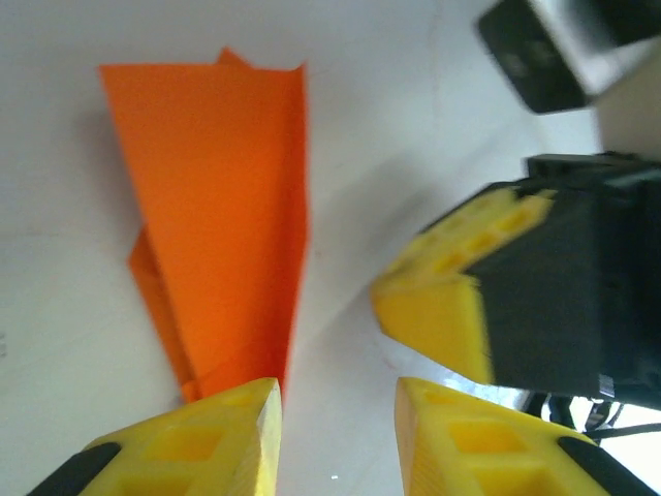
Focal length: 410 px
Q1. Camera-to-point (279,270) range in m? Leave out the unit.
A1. 0.171

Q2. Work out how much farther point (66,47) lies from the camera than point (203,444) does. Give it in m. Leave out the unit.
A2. 0.054

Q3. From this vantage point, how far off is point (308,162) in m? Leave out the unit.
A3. 0.184

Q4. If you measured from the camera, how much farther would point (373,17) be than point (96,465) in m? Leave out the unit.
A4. 0.159

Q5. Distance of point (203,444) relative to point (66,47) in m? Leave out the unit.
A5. 0.127

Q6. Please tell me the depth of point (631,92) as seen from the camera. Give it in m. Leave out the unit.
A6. 0.117

